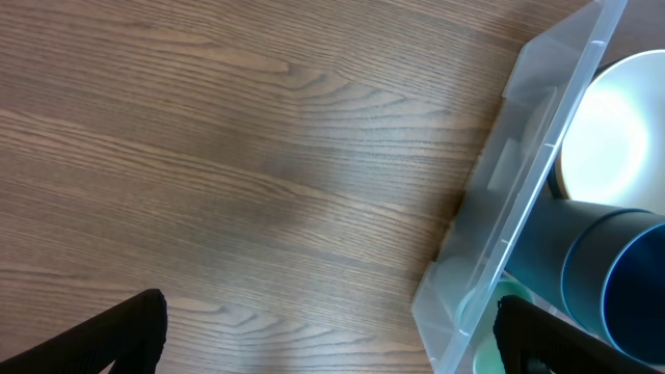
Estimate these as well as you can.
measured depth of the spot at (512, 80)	37.3 centimetres
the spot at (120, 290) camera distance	38.7 centimetres
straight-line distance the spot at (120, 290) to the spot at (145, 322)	37.3 centimetres
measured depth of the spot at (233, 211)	38.1 centimetres
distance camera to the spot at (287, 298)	39.9 centimetres
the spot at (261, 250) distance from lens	38.9 centimetres
